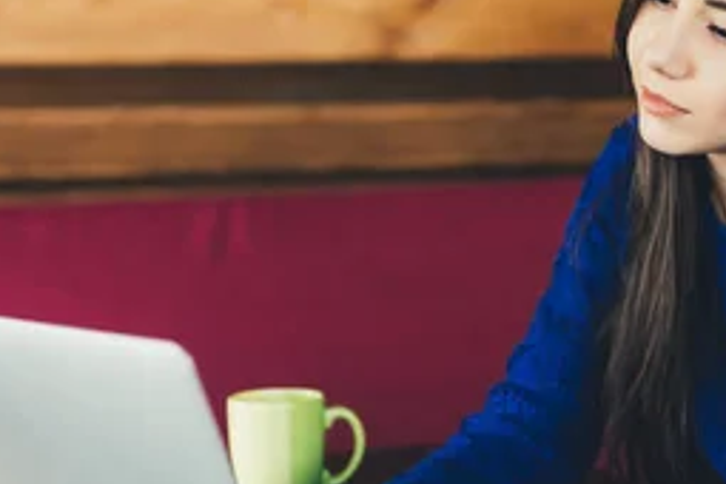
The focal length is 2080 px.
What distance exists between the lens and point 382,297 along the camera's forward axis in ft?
7.90

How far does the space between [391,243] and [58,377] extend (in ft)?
4.24

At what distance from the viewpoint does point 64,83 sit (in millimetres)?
3164

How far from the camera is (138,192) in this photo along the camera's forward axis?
288cm

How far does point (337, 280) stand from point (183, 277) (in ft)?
0.58

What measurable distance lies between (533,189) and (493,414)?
0.77 m

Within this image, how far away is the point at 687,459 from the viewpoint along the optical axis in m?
1.71

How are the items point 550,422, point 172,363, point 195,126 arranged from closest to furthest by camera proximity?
1. point 172,363
2. point 550,422
3. point 195,126

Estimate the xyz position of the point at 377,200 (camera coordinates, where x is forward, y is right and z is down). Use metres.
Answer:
(2.41, 0.02, -0.05)

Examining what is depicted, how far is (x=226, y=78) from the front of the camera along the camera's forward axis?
10.5ft

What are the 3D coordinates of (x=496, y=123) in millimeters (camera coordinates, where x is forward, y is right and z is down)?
(2879, 185, -164)

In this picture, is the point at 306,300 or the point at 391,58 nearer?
the point at 306,300

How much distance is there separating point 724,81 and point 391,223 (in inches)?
35.4

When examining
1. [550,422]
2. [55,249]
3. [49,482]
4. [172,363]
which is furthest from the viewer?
[55,249]

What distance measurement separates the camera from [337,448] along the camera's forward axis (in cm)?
232

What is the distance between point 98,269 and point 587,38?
3.00 feet

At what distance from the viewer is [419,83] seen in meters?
3.15

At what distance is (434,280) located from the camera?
7.95 feet

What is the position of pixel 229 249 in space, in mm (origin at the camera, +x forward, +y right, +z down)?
(2367, -151, 8)

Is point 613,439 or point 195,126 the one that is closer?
point 613,439

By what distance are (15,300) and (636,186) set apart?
0.81 meters

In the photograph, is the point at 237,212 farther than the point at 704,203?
Yes

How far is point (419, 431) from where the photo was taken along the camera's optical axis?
243cm
